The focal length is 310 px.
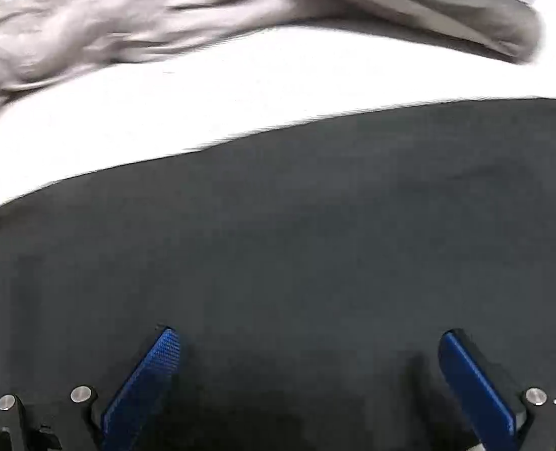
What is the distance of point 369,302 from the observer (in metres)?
0.141

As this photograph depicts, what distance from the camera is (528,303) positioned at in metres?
0.125

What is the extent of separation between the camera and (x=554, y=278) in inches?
5.13

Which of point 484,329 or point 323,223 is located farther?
point 323,223

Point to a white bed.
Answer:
[266, 89]

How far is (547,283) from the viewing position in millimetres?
130

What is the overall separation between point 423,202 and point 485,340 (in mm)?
90

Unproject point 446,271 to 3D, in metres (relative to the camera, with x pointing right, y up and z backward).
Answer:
(0.088, -0.023, -0.145)

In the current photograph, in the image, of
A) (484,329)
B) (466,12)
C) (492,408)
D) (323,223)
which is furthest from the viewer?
(466,12)

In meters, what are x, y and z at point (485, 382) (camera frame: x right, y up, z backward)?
(0.056, -0.042, -0.063)

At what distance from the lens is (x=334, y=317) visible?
0.454 ft

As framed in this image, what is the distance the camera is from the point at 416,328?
12.9 centimetres

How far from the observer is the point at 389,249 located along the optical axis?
15.8cm

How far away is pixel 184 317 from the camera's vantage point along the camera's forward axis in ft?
0.477

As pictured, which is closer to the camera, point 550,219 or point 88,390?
point 88,390

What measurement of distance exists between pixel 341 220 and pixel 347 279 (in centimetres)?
3.7

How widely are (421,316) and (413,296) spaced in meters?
0.011

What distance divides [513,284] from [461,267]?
35mm
